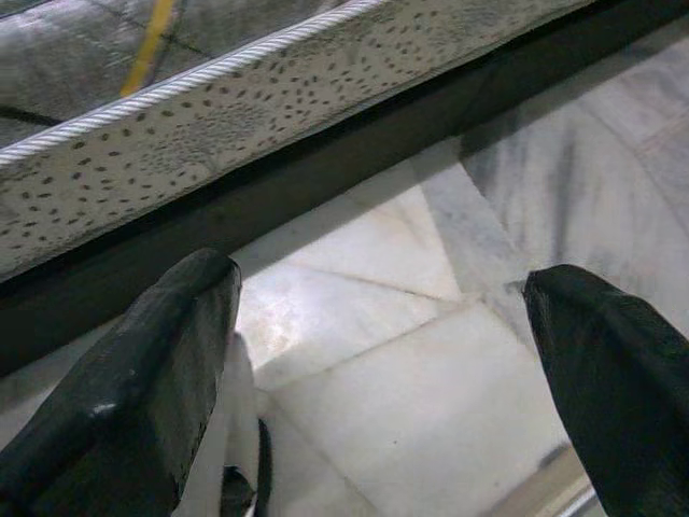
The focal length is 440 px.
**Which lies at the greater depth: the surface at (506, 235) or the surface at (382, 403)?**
The surface at (506, 235).

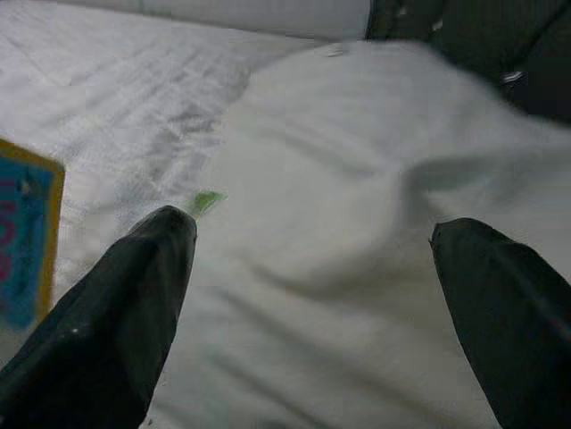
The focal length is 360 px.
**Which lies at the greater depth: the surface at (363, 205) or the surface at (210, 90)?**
The surface at (210, 90).

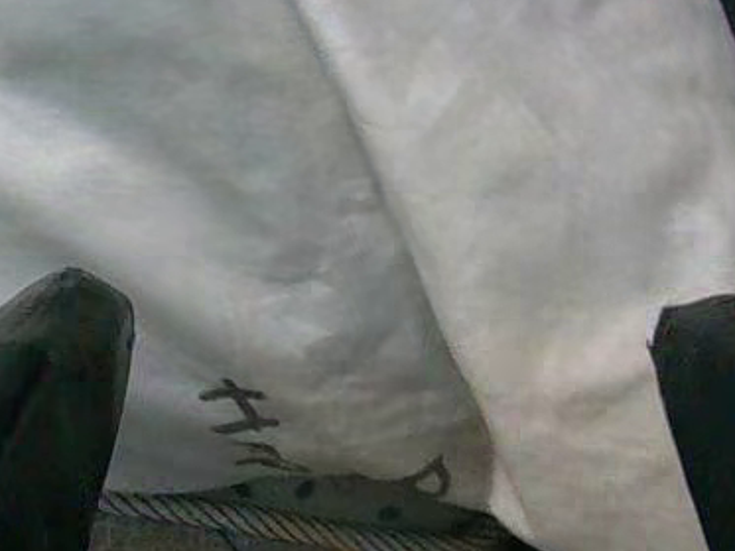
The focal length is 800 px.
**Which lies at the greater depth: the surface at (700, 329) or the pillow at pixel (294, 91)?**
The pillow at pixel (294, 91).

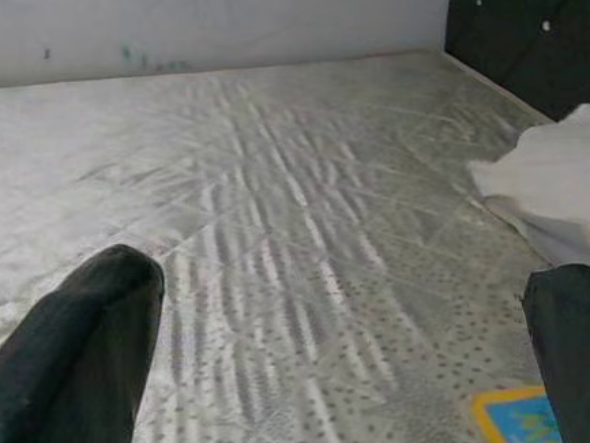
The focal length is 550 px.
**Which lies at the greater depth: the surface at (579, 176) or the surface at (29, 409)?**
The surface at (579, 176).

